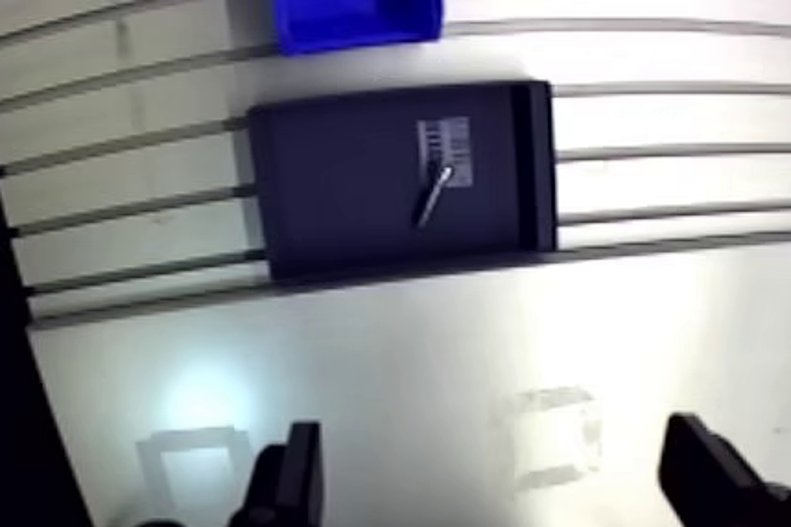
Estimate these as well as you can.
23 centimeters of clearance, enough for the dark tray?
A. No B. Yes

B

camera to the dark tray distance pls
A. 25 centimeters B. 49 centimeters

B

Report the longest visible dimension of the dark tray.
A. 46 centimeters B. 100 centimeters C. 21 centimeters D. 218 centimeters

C

